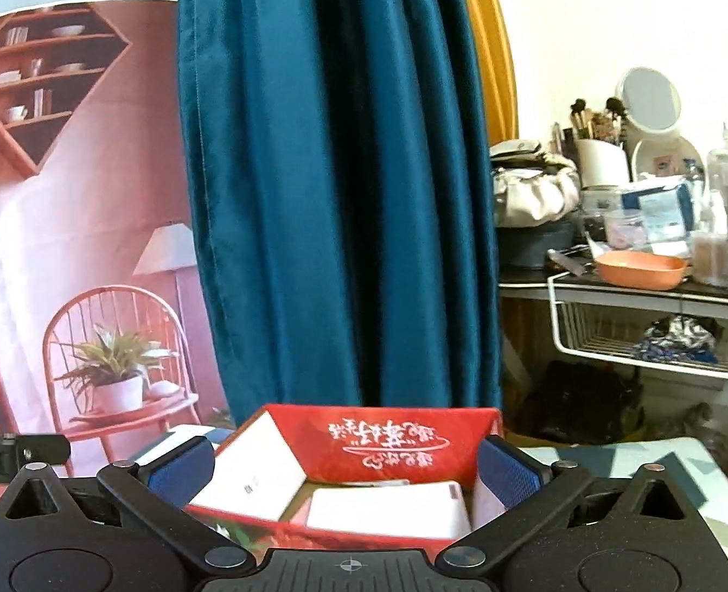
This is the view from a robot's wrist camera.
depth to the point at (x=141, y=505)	62 mm
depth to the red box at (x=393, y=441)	476 mm
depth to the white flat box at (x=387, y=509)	411 mm
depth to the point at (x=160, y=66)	919 mm
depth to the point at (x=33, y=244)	745 mm
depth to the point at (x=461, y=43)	584 mm
